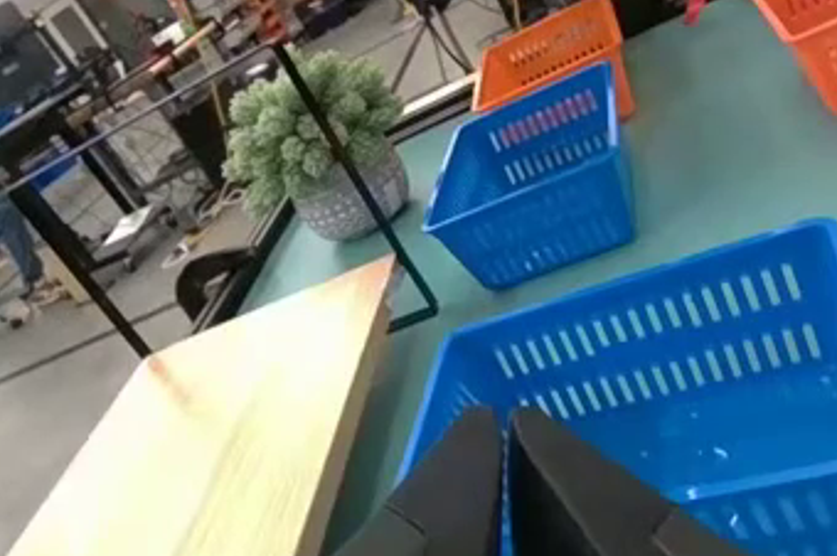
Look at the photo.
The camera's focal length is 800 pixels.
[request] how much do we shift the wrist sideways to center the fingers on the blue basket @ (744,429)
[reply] Right: 15 cm
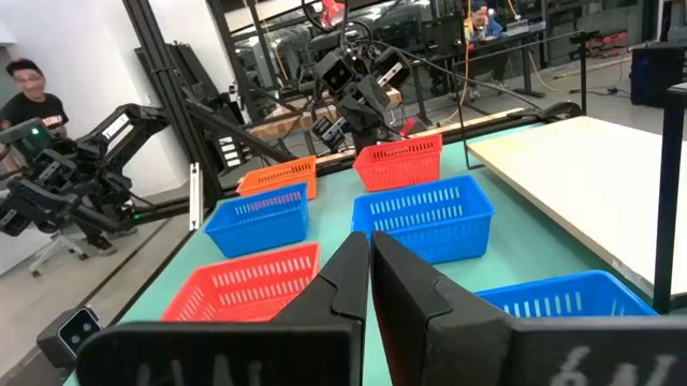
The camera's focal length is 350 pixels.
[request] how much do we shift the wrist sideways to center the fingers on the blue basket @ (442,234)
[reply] Right: 9 cm
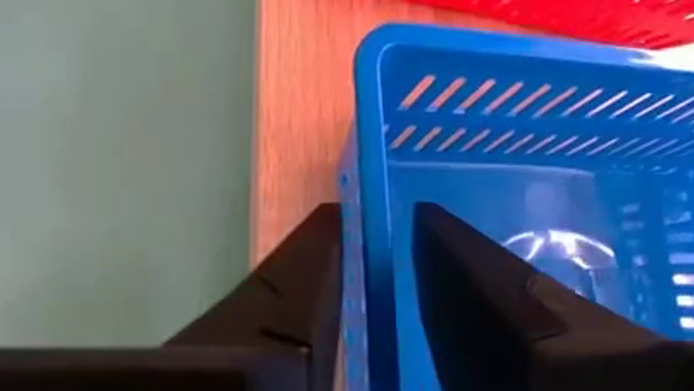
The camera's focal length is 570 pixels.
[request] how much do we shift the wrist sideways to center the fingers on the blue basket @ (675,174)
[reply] Right: 10 cm
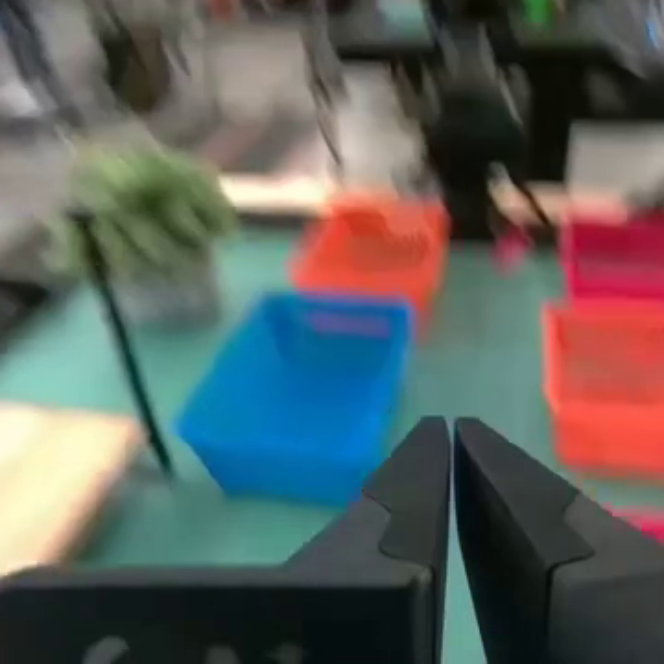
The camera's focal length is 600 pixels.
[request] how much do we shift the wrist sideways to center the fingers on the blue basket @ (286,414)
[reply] Left: 9 cm
